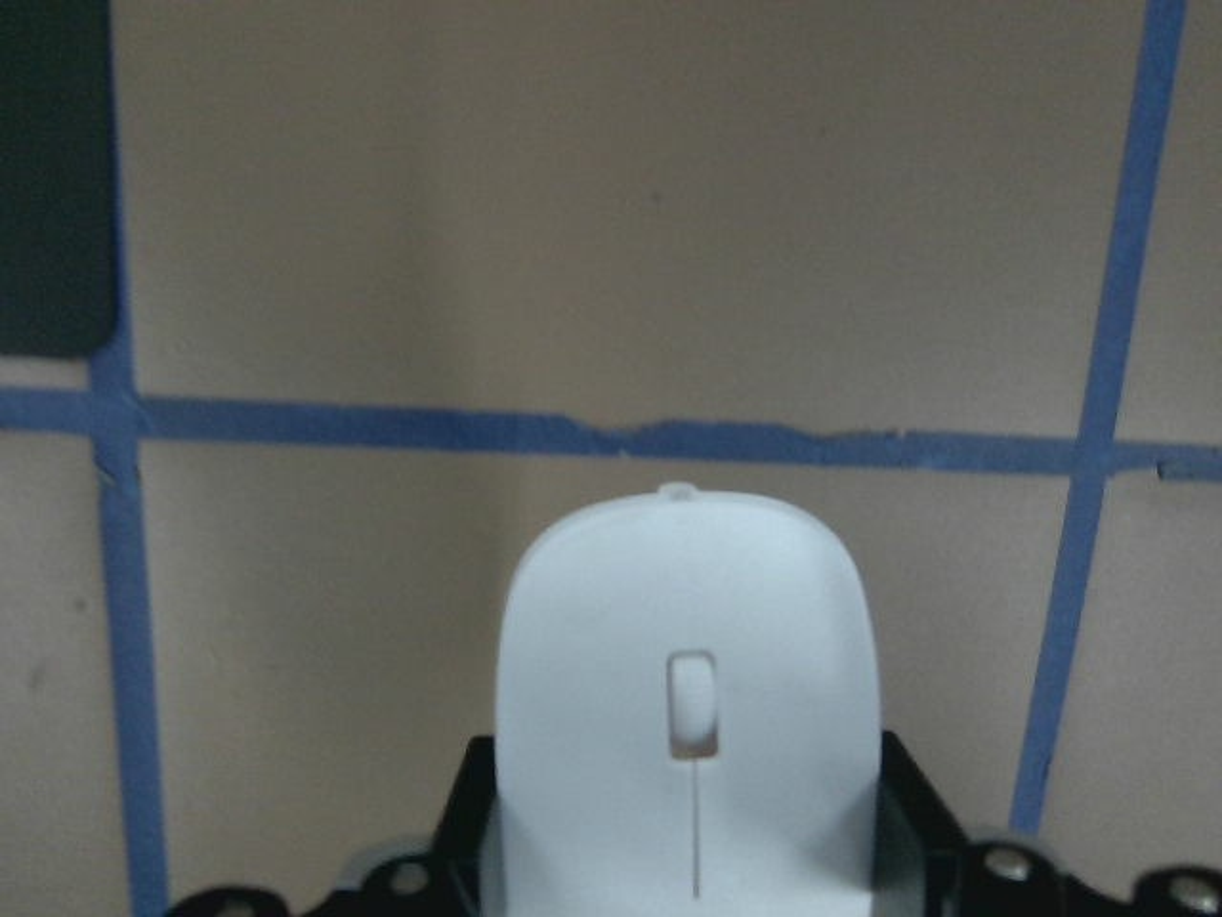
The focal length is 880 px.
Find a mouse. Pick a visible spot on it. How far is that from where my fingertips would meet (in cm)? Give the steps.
Where the fingertips would meet: at (682, 784), depth ≈ 16.0 cm
Mouse: at (690, 725), depth ≈ 13.3 cm
Ahead = object depth - fingertip depth = 13.3 - 16.0 = -2.7 cm
Right of the fingertips ≈ -0.1 cm
Down from the fingertips ≈ -1.9 cm
Distance = √(ahead² + right² + down²) = √((-2.7)² + (-0.1)² + (-1.9)²) = 3.3 cm
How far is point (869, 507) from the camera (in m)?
0.22
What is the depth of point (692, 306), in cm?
20.3
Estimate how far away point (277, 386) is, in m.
0.20
